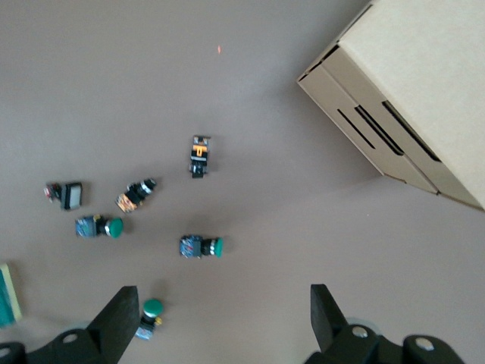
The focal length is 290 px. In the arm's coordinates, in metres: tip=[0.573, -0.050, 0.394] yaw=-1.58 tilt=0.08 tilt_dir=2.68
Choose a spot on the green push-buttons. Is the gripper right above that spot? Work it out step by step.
Green push-buttons: at (201, 246)
Going straight down, the gripper lands at: (243, 176)
Error right in the picture ≈ -0.080 m
Error up in the picture ≈ -0.132 m
Picture right, in the arm's axes = (cos(yaw), sin(yaw)) = (cos(-1.58), sin(-1.58)) = (-0.009, -1.000)
Picture up, in the arm's axes = (-sin(yaw), cos(yaw)) = (1.000, -0.009)
Move = error right · picture right + error up · picture up = -0.080 · (-0.009, -1.000) + (-0.132) · (1.000, -0.009) = (-0.131, 0.081) m
Target = tip + move = (0.573, -0.050) + (-0.131, 0.081) = (0.442, 0.031) m
Distance to move = √((-0.131)² + 0.081²) = 0.154 m
Lined up (within 0.02 m)? 0.154 ≥ 0.02, so no
